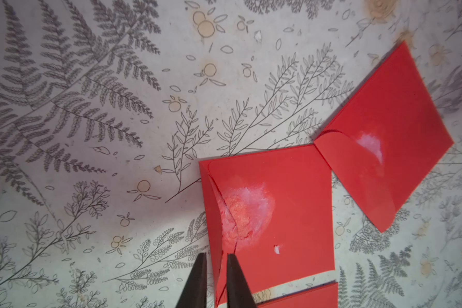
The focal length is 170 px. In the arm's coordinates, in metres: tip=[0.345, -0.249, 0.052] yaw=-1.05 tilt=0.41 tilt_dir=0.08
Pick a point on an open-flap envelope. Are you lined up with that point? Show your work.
Open-flap envelope: pixel (268, 191)
Where the gripper would land: (212, 227)
Offset right in the picture: about 0.045 m
Offset up in the picture: about 0.024 m
Picture right, in the arm's axes = (cos(yaw), sin(yaw)) = (cos(-1.05), sin(-1.05)) = (0.498, -0.867)
Picture up, in the arm's axes = (-sin(yaw), cos(yaw)) = (0.867, 0.498)
Move = offset right * picture right + offset up * picture up = 0.045 * (0.498, -0.867) + 0.024 * (0.867, 0.498) = (0.043, -0.027) m
New position = tip + move = (0.345, -0.249) + (0.043, -0.027) = (0.388, -0.276) m
Length of the move = sqrt(0.043^2 + (-0.027)^2) = 0.051 m
Lined up (within 0.02 m)? 0.051 >= 0.02, so no
